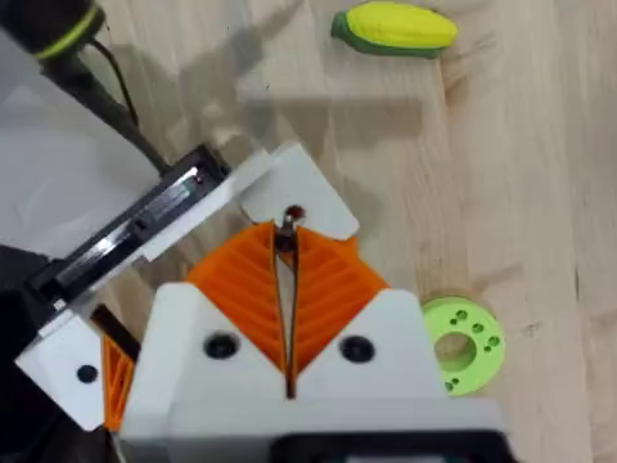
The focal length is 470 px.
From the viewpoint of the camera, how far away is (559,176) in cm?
40.6

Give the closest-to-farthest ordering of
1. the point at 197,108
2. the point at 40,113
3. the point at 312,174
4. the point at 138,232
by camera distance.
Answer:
the point at 40,113, the point at 138,232, the point at 312,174, the point at 197,108

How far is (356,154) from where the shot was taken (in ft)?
1.283

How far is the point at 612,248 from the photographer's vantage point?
1.395ft

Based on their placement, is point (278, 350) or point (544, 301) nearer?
point (278, 350)

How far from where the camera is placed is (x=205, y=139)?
380 millimetres

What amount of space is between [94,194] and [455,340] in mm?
355

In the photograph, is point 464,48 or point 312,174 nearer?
point 312,174

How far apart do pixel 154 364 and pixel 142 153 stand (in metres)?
0.112

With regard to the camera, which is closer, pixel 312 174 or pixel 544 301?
pixel 312 174

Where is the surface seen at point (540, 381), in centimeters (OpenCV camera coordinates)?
(21.4, 13.9, 45.5)

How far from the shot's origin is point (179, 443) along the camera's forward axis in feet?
0.315

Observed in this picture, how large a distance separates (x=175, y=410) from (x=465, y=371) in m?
0.373

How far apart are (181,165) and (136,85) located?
207 millimetres

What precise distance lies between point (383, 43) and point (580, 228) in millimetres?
234

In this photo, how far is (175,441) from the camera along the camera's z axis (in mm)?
96

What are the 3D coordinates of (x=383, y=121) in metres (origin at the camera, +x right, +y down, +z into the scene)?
(0.060, -0.089, 0.385)

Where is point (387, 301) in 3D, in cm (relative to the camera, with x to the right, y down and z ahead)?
(2.2, 2.0, 13.5)

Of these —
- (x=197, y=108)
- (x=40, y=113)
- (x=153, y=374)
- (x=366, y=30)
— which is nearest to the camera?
(x=153, y=374)

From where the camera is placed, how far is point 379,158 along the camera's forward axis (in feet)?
1.289

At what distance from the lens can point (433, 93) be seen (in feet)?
1.254

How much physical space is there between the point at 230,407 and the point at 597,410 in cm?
48.3

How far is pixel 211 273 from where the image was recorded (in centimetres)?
14.4
